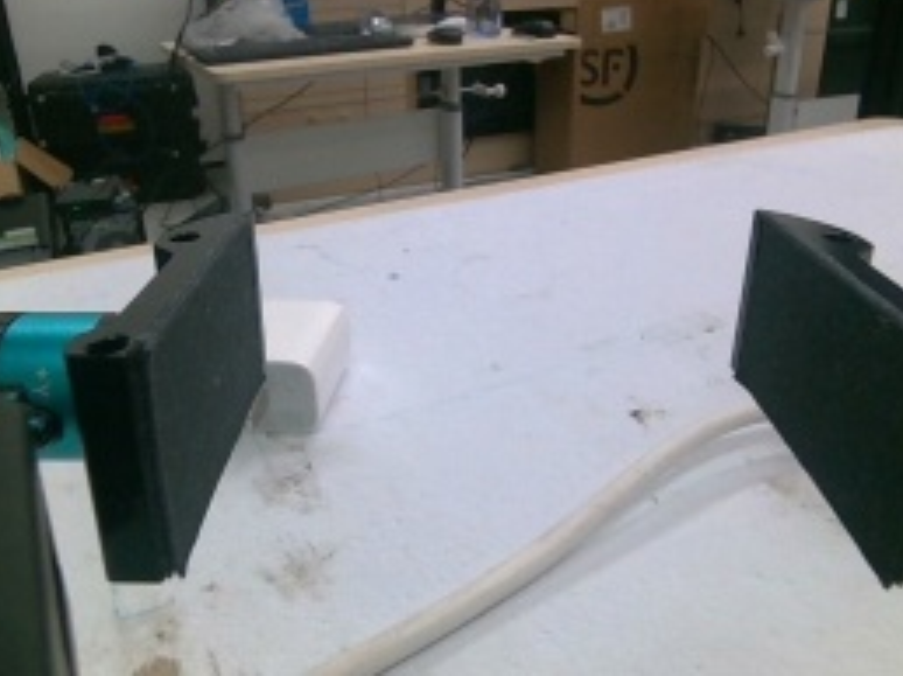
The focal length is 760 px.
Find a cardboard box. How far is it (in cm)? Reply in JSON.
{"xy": [621, 92], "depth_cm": 267.3}
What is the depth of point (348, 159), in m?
2.01
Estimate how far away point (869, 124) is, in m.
0.67
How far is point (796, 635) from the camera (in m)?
0.18
